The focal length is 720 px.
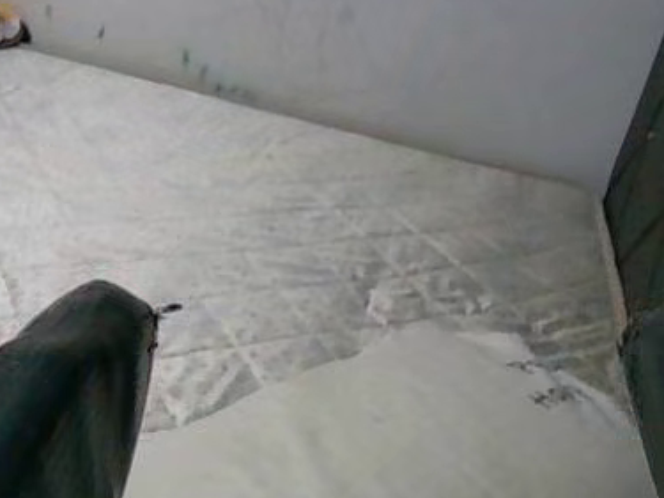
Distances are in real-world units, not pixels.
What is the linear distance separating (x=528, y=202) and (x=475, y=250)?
0.233 meters

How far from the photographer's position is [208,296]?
821 millimetres

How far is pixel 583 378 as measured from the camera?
79.9 centimetres

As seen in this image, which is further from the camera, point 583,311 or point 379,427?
point 583,311

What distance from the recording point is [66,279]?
80.6 centimetres

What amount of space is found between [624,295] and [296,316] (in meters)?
0.465

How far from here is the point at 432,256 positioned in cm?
99.9

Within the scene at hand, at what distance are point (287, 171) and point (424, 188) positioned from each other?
22.8cm

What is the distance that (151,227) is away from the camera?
940 mm

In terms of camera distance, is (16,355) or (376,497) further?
(376,497)

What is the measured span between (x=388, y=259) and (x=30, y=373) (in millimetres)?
906

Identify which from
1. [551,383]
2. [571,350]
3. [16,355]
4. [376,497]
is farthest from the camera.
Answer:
[571,350]

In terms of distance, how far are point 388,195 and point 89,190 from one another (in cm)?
45.5

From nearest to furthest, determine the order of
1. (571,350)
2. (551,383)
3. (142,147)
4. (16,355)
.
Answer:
(16,355) → (551,383) → (571,350) → (142,147)

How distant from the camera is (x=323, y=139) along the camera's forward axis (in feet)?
4.391

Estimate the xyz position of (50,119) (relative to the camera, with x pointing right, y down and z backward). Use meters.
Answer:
(-0.466, -0.213, -1.205)

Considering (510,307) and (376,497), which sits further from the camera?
(510,307)

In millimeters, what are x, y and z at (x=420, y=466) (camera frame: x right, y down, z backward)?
(53, 129, -420)

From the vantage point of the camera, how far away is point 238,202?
3.427 feet

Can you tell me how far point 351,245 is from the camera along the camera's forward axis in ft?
3.238

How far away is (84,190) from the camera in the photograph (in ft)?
3.276

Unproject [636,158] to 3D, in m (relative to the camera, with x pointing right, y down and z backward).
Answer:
(0.478, -0.141, -1.135)

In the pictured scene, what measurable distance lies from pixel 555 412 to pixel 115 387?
0.457m
